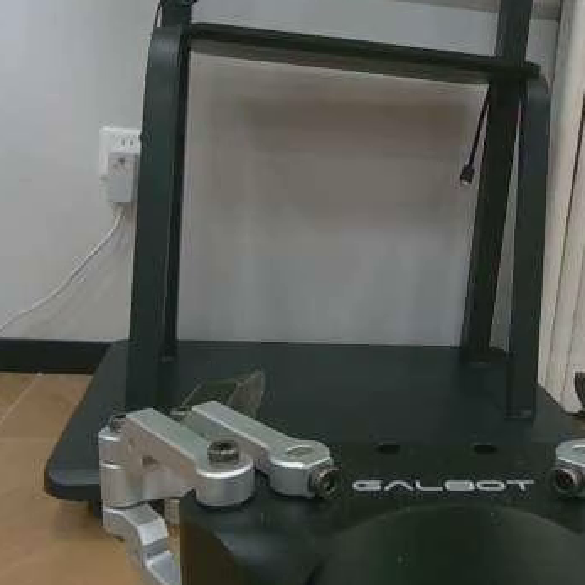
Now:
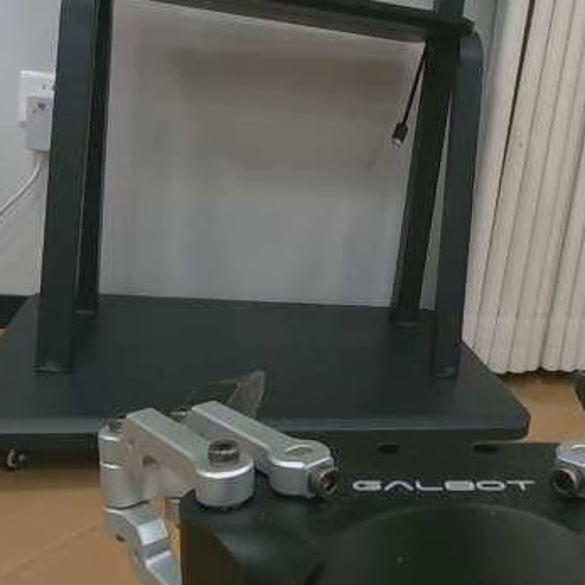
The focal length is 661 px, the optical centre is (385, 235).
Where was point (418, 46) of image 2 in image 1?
[482, 88]
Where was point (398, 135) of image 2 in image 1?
[465, 177]
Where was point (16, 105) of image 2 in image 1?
[97, 160]
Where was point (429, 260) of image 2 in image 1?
[498, 299]
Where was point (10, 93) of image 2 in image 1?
[91, 148]
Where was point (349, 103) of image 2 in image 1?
[414, 146]
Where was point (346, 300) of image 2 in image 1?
[415, 341]
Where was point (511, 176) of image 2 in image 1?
[579, 213]
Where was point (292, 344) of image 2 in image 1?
[366, 388]
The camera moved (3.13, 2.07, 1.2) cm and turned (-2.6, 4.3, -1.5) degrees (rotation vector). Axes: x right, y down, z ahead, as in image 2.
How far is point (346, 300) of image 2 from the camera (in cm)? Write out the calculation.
Same point in image 1: (415, 341)
Lens distortion: small
With the camera's turn undone = (415, 341) rotated by (2.6, -4.3, 1.5) degrees = (363, 310)
Parallax in x = 363 - 346 = 17 px
Pixels from centre = 363 - 385 = -22 px
Depth = (focal length * move right - pixels from centre * move ahead) / parallax = (661 * 3.13 - (-22) * 1.2) / 17 = (2068.93 - (-26.4)) / 17 = 2095.33 / 17 = 123.3 cm
